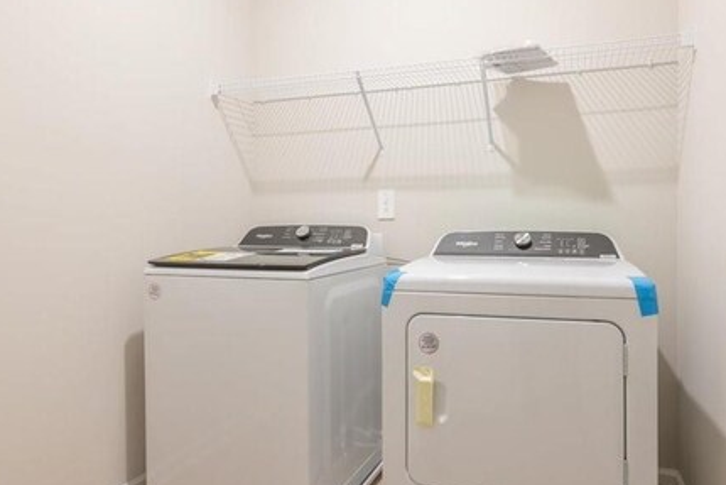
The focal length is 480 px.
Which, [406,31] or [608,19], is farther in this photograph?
[406,31]

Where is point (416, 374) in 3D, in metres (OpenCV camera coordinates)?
(0.15, 0.36, 1.30)

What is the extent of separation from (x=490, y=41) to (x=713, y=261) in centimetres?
127

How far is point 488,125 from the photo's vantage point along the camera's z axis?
2.00 meters

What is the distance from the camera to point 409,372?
4.30 ft

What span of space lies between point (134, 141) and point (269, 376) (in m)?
1.02

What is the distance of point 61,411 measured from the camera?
5.42 ft

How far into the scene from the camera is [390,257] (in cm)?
219

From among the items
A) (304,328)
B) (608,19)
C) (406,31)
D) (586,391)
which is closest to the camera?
(586,391)

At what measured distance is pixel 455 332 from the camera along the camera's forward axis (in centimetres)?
126

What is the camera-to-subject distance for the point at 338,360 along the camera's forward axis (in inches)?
66.4

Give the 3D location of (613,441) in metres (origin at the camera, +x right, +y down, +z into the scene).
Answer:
(0.62, 0.49, 1.12)

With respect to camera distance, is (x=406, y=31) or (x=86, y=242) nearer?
(x=86, y=242)

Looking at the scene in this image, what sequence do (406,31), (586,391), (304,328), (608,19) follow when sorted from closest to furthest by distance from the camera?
(586,391), (304,328), (608,19), (406,31)

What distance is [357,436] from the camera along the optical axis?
1811mm

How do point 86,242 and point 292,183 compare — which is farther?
point 292,183

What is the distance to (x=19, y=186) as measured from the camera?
1.52 m

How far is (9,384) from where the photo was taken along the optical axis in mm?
1509

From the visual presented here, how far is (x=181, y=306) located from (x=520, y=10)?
1777 millimetres

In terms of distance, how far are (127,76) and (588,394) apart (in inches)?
73.6

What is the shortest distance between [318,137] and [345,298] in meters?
0.96

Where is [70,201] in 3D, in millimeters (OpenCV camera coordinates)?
(-937, -134, 1664)

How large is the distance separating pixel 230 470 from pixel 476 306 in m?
1.02
